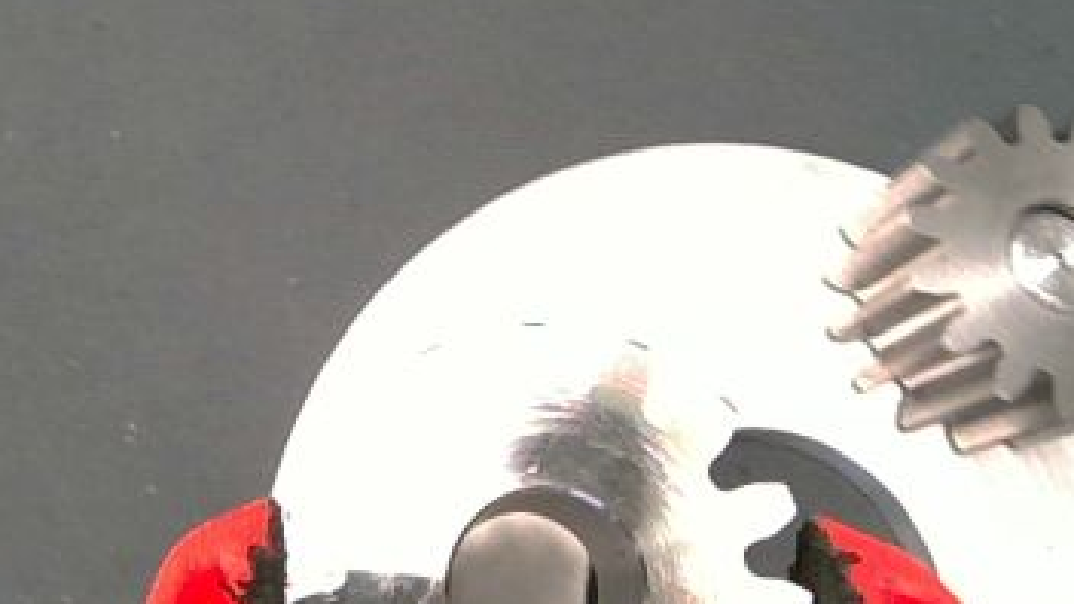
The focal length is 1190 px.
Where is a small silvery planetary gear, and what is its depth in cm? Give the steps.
Pixel: (1017, 269)
Edges: (982, 123), (1059, 431)
Apparent span = sqrt((1059 - 982)**2 + (431 - 123)**2) = 317 px
Physical span ~ 3.9 cm
Distance from the camera = focal length * physical span / apparent span = 1190 * 3.9 / 317 = 14.6 cm
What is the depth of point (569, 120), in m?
0.183
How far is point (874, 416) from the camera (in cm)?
16.2
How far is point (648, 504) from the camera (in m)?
0.091
